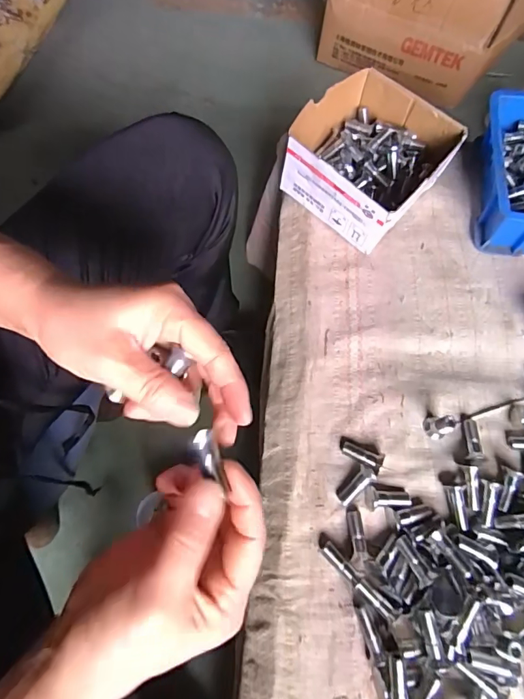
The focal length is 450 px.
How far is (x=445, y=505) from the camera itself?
409 mm

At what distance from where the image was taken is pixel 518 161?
47.8 centimetres

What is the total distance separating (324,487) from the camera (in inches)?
16.04

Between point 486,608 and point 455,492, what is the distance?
7.8 cm

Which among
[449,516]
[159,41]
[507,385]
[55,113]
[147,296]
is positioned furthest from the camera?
[159,41]

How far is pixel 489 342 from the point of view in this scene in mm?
458

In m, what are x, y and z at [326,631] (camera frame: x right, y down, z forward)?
(0.049, 0.201, 0.380)

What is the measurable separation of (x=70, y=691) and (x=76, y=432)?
0.335 metres

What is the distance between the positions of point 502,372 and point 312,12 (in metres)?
1.016

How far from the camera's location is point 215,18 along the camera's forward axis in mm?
1059

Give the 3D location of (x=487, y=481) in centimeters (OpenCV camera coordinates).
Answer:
(19.1, 10.2, 40.5)

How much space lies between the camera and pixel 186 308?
242 millimetres

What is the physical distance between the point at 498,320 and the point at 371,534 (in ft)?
0.793

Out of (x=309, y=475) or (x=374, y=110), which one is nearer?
(x=309, y=475)

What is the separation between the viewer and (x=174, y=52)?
40.32 inches

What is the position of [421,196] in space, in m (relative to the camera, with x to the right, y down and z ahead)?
(0.187, -0.186, 0.503)

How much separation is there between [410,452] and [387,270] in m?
0.181

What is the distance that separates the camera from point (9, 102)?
0.899 metres

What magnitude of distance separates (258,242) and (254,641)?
0.499 m

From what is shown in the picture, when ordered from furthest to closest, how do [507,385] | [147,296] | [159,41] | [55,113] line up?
[159,41] → [55,113] → [507,385] → [147,296]

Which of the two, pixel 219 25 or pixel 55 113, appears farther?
pixel 219 25

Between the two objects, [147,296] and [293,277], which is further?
[293,277]

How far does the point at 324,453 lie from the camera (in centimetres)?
41.6
